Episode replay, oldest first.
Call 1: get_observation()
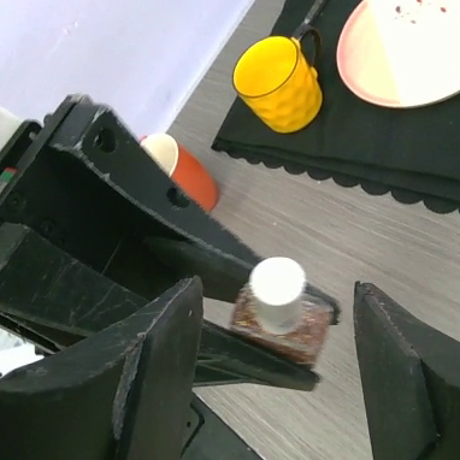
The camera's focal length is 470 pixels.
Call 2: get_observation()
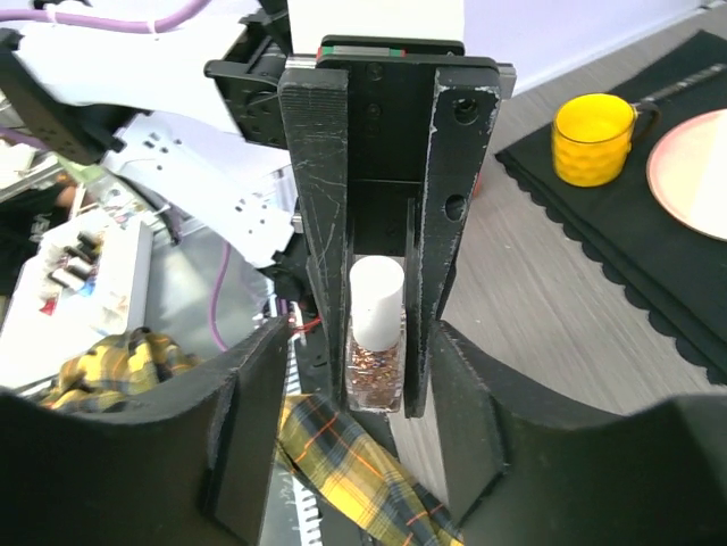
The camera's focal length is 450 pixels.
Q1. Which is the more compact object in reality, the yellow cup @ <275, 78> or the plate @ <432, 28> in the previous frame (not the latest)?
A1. The yellow cup

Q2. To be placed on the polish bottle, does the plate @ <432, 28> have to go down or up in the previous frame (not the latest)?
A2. Down

